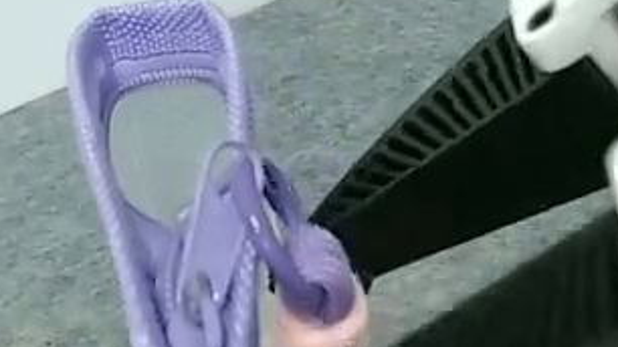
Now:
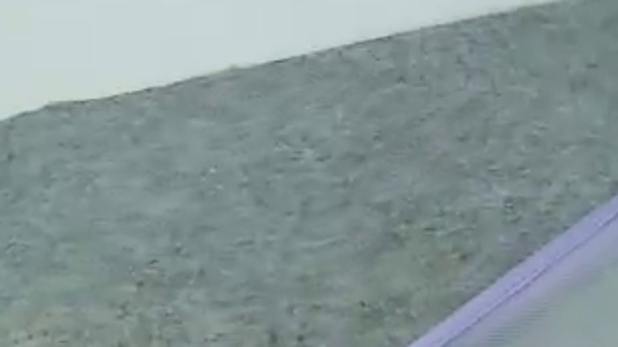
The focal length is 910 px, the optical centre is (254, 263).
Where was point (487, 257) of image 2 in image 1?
hidden
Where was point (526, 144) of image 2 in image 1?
[157, 174]
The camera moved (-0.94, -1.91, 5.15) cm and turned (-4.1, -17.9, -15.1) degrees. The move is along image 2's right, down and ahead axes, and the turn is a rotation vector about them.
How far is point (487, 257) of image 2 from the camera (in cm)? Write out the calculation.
In image 1: hidden, so can't triangulate
Depth by eye ≈ 38.8 cm
